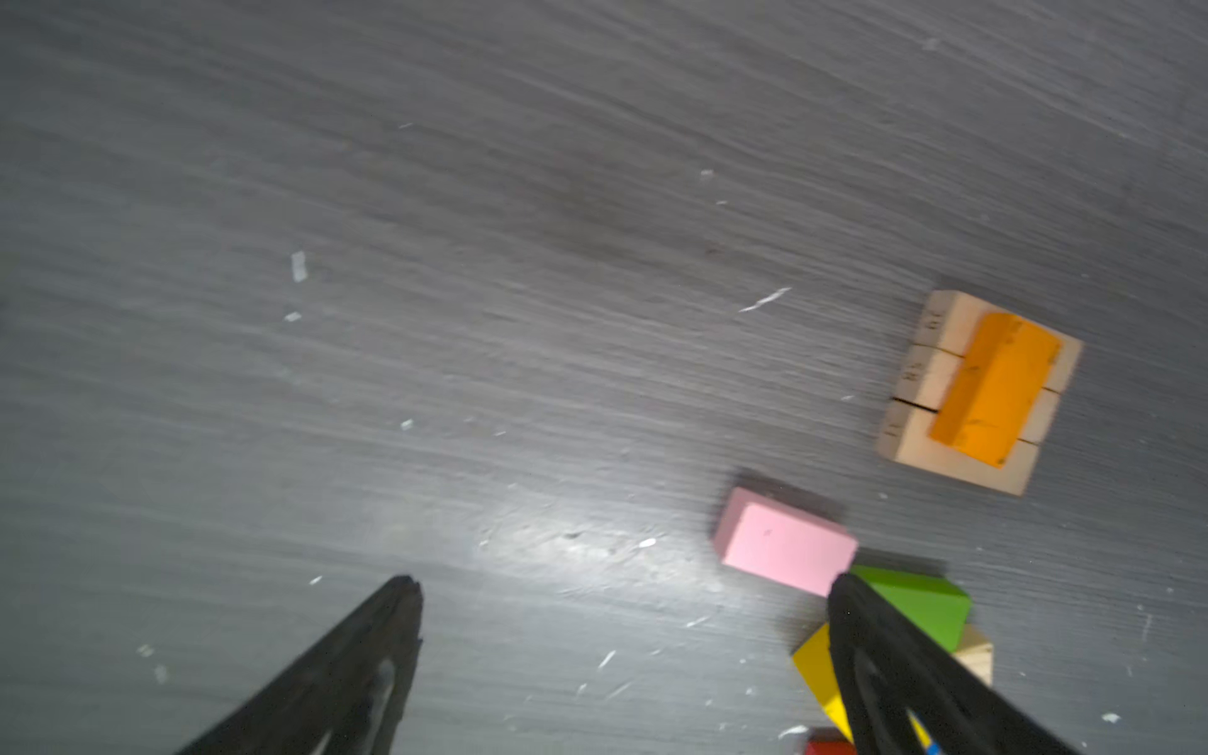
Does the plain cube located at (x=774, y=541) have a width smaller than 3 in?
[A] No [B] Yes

[B] Yes

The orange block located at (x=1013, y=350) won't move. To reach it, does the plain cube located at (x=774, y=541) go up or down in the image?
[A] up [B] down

[A] up

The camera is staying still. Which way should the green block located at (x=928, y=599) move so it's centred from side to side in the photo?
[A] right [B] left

[B] left

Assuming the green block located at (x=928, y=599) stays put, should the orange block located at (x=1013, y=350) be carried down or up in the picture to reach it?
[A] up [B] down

[B] down

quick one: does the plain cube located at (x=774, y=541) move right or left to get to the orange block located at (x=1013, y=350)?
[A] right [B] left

[A] right

